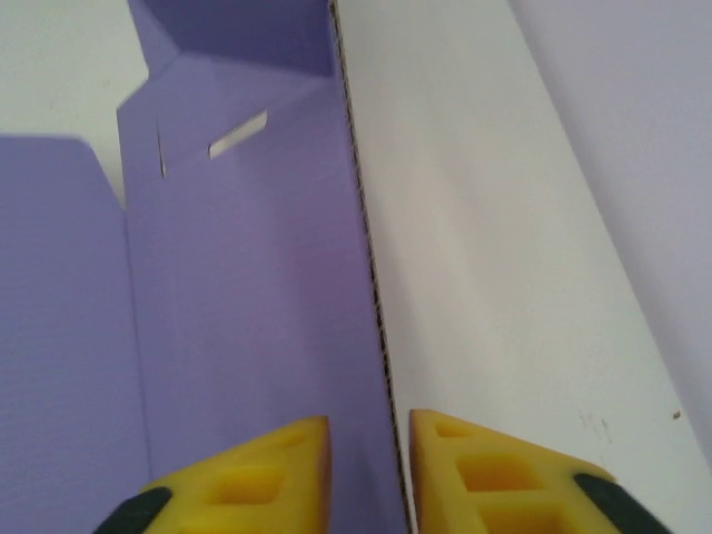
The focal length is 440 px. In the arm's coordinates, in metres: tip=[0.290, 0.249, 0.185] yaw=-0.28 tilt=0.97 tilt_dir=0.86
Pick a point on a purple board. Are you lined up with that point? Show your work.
Purple board: at (72, 442)
Spot straight below the gripper: (198, 440)
Error right in the picture ≈ -0.057 m
Error up in the picture ≈ -0.001 m
Picture right, in the arm's axes = (cos(yaw), sin(yaw)) = (cos(-0.28), sin(-0.28)) = (0.961, -0.276)
Picture up, in the arm's axes = (-sin(yaw), cos(yaw)) = (0.276, 0.961)
Move = error right × picture right + error up × picture up = -0.057 × (0.961, -0.276) + (-0.001) × (0.276, 0.961) = (-0.055, 0.015) m
New position = tip + move = (0.290, 0.249) + (-0.055, 0.015) = (0.235, 0.264) m
Length of the move = √((-0.055)² + 0.015²) = 0.057 m
Lined up (within 0.02 m)? 0.057 ≥ 0.02, so no
